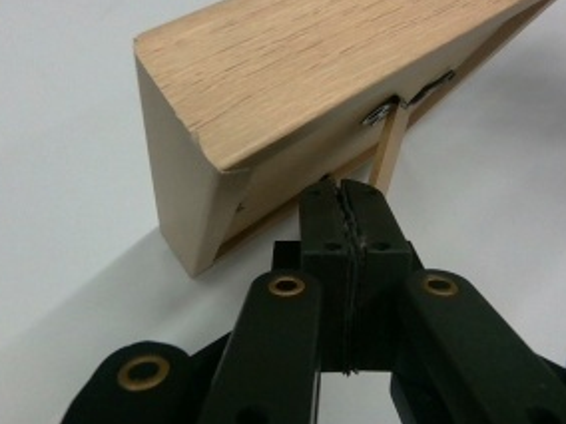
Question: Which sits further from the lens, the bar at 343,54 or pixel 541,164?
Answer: Pixel 541,164

